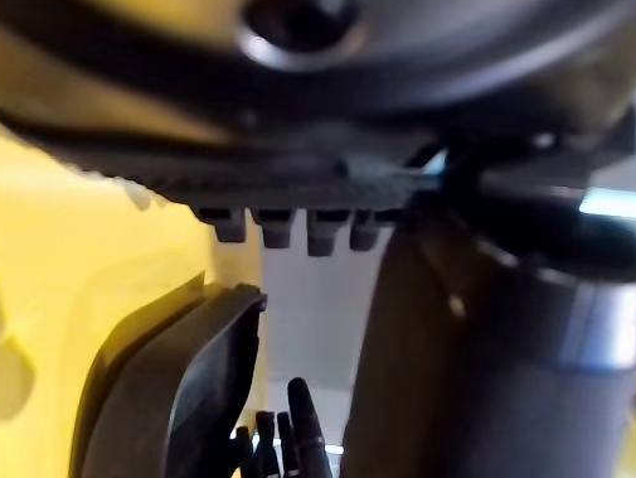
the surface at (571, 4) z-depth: 4.3 cm
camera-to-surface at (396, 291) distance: 6.0 cm
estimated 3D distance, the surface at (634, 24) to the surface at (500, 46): 1.6 cm
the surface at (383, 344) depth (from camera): 6.3 cm
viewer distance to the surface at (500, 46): 4.5 cm
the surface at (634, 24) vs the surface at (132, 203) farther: the surface at (132, 203)
